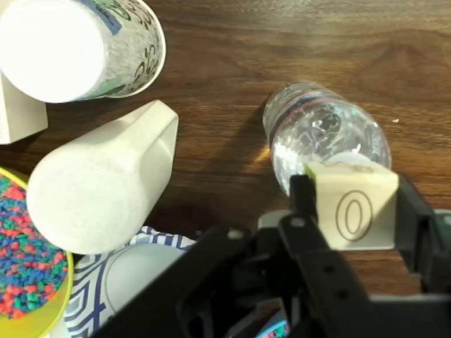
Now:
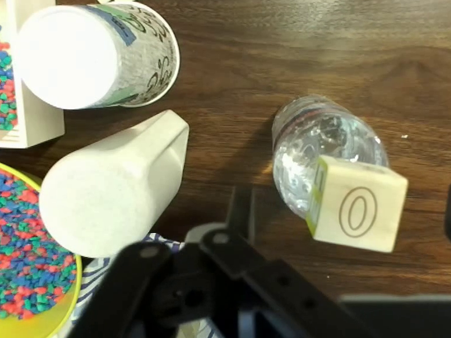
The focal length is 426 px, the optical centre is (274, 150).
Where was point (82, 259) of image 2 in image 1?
[73, 255]
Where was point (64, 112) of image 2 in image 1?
[47, 105]
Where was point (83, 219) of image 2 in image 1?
[73, 215]
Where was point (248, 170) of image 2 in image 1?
[240, 159]
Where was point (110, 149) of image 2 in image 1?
[99, 143]
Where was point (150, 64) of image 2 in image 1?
[136, 54]
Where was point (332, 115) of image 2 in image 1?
[329, 105]
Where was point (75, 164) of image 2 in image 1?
[63, 159]
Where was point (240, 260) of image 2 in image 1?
on the gripper
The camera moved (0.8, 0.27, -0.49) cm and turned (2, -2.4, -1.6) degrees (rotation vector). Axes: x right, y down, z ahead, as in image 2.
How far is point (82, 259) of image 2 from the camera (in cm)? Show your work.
Match in image 1: (73, 255)
Lens distortion: small
With the camera's turn undone = (73, 255) rotated by (-2, 2.4, 1.6) degrees = (90, 263)
Parallax in x = 90 − 82 = 8 px, too small to triangulate
Depth ≈ 34.9 cm
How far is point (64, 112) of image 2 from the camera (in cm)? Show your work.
Match in image 1: (47, 105)
Lens distortion: small
With the camera's turn undone = (47, 105) rotated by (-2, 2.4, 1.6) degrees = (71, 115)
Parallax in x = 71 − 64 = 7 px, too small to triangulate
Depth ≈ 38.2 cm
